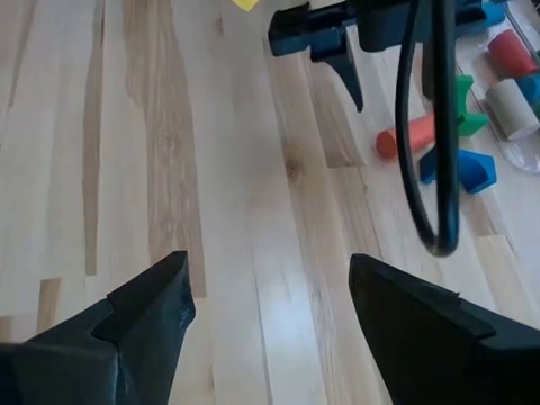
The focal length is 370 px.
The approach-axis offset between the TCP and the small blue block at x=477, y=169 is 0.254 m.
The approach-axis offset between the TCP and the green block at x=470, y=122 is 0.293 m.
With respect to the fingers, the small blue block at x=477, y=169 is located on the right.
For the fingers to line up with the green block at x=470, y=122, the hand should shift 0.231 m to the right.
